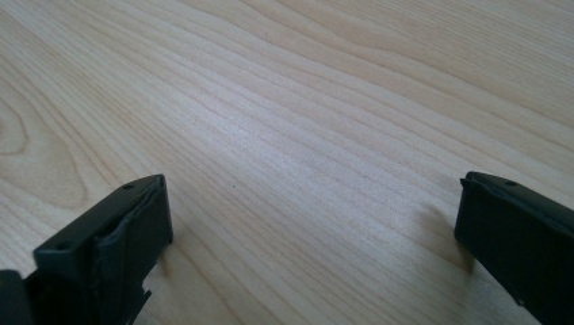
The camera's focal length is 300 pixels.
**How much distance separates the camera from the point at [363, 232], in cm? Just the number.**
10.4

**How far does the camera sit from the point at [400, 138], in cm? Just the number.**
12.1

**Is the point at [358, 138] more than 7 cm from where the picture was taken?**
Yes.

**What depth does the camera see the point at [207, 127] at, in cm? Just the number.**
12.2

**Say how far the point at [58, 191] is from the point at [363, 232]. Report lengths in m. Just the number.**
0.110

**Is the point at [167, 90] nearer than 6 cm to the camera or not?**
No.

